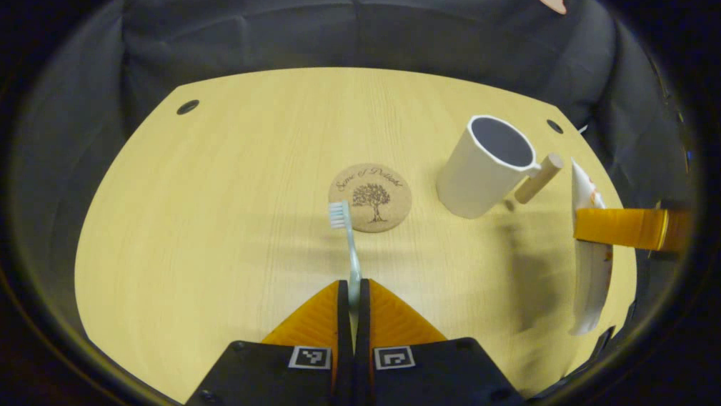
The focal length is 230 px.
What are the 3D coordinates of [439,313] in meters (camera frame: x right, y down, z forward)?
(0.081, 0.129, 0.201)

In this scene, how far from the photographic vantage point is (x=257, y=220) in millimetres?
235

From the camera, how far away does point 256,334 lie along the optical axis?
0.569ft

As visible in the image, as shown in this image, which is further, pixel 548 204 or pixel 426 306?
pixel 548 204

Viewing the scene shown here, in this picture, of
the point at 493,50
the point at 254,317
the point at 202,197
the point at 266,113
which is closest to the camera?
the point at 254,317

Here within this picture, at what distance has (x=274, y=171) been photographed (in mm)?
270

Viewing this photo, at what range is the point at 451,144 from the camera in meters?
0.325

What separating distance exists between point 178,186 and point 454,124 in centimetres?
45.5

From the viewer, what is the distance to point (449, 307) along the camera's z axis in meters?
0.205

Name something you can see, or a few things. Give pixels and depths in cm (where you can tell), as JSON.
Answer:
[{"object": "toothbrush", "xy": [355, 269]}, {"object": "bench", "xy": [218, 214], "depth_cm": 23.3}]

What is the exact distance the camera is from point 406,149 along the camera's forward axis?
12.08 inches

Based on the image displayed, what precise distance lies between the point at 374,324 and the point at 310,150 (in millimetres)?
260

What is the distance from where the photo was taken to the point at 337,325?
0.086m

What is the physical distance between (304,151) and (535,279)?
0.371 meters

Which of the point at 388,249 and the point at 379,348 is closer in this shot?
the point at 379,348

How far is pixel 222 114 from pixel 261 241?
29.8cm

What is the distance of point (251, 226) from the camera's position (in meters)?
0.231

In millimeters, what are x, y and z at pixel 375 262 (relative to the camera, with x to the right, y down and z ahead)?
(16, 69, 226)
